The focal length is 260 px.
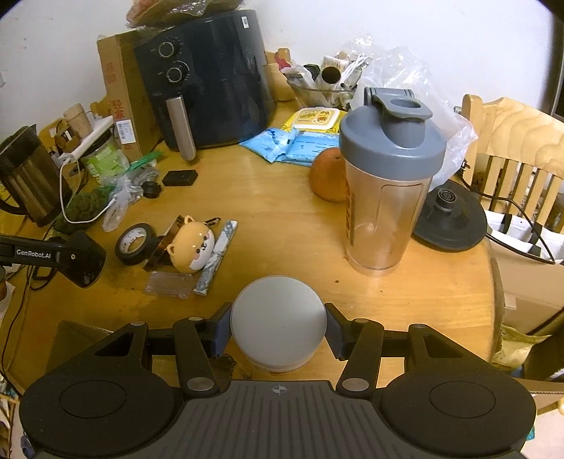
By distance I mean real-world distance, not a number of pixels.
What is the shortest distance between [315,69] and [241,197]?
14.70 inches

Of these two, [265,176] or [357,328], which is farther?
[265,176]

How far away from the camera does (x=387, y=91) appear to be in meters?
0.17

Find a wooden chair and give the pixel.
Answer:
(511, 141)

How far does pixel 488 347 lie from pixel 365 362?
27.5 cm

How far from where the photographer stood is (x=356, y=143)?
176 millimetres

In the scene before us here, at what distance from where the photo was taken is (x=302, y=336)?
0.405ft

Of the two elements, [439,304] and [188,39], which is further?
[188,39]

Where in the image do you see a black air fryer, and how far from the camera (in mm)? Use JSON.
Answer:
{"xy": [212, 78], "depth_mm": 406}

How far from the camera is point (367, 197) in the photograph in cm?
21.3

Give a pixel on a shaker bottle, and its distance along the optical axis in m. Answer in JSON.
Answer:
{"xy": [388, 184], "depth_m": 0.187}

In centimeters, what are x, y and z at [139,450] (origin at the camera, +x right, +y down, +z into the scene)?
(-2.6, 3.8, 3.3)

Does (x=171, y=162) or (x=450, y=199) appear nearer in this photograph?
(x=450, y=199)

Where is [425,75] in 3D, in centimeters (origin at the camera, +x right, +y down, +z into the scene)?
(24.9, -28.8, 32.7)

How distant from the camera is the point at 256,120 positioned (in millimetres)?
511

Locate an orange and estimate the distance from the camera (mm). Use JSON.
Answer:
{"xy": [326, 177], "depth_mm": 349}

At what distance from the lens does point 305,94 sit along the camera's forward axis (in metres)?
0.49

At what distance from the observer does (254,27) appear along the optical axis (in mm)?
401

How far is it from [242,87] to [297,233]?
12.40 inches

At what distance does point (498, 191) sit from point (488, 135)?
13.9 cm

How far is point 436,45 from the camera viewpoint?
484 mm

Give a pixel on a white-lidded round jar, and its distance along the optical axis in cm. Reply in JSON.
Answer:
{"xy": [279, 318], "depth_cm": 12.9}
